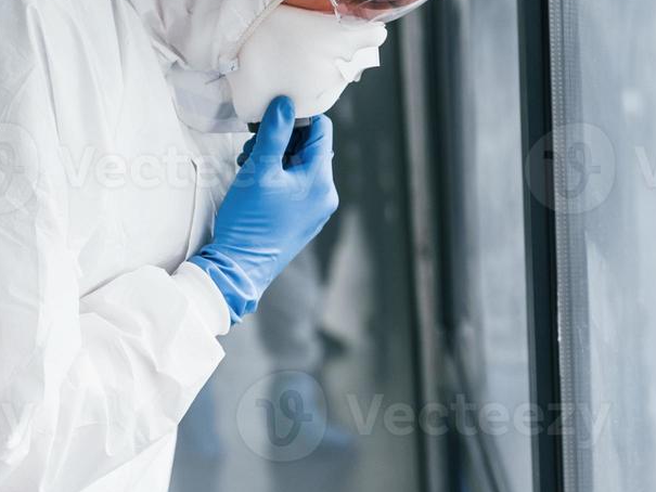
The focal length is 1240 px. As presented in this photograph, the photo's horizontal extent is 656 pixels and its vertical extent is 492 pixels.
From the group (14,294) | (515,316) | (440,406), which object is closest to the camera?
(14,294)

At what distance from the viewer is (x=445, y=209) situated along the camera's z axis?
2.51 metres

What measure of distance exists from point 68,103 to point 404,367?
6.01 feet

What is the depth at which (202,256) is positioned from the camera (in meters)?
1.22

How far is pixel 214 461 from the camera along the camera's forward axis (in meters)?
2.74

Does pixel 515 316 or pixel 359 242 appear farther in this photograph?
pixel 359 242

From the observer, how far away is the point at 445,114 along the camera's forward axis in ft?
7.84

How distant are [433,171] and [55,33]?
5.21 ft

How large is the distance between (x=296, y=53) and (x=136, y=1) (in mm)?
163

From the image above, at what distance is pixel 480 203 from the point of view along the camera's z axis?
202cm

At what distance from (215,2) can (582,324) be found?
1.49ft

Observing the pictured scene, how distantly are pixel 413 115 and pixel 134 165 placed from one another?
1.50 metres

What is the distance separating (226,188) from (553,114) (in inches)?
15.7

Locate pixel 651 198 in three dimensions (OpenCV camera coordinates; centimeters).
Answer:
(25, -4, 95)

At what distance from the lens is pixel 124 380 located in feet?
3.34

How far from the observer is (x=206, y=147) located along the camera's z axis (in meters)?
1.33

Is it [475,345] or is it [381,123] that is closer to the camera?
[475,345]

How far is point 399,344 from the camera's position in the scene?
9.03 ft

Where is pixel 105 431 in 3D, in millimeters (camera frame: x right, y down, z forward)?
(-177, 148, 999)

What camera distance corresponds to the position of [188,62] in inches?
46.4

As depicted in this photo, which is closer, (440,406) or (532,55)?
(532,55)

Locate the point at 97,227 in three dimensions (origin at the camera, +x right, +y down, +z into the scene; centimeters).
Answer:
(-20, -2, 108)

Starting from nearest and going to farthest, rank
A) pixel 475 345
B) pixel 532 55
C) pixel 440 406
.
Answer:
pixel 532 55, pixel 475 345, pixel 440 406
